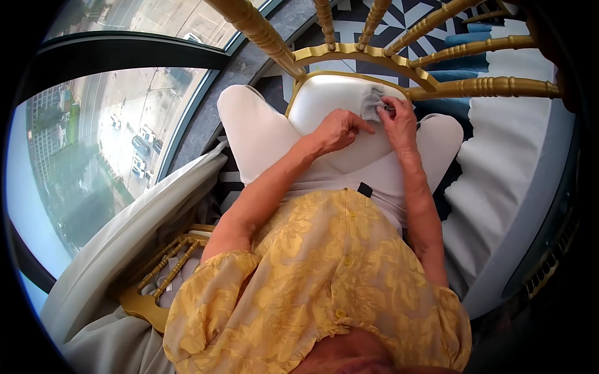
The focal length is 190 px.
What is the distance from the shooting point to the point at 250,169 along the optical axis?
47.5cm

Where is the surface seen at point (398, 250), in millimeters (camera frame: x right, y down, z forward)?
(145, 101, 246)

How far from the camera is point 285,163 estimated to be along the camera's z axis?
34.3 cm

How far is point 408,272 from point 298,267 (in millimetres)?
165

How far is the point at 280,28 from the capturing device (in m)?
0.573

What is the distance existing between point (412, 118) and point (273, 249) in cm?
37.0

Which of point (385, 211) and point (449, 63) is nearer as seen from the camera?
point (385, 211)

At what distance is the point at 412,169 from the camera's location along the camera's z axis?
0.337 metres

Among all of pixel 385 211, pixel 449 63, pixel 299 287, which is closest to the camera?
pixel 299 287

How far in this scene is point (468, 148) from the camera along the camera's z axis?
0.401 meters

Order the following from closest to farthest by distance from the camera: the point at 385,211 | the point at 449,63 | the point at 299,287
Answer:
the point at 299,287, the point at 385,211, the point at 449,63

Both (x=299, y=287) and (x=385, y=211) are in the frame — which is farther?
(x=385, y=211)

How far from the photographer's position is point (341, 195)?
32.6 centimetres

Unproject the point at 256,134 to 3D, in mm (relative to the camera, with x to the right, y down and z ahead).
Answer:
(-104, -117, 437)

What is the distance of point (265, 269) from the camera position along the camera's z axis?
21.3 cm

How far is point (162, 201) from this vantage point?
47.7 cm

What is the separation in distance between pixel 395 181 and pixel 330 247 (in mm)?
276

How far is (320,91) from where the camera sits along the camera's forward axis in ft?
1.401

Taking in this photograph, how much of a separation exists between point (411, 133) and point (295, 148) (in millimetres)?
243

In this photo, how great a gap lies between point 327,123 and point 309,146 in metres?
0.064

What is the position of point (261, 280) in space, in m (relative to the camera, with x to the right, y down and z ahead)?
(-0.046, 0.113, 0.198)

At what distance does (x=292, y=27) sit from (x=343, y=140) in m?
0.582
